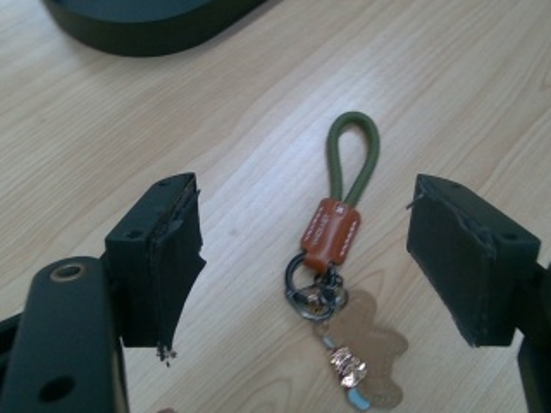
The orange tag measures 2.4 centimetres across.
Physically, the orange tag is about 3.9 centimetres in length.
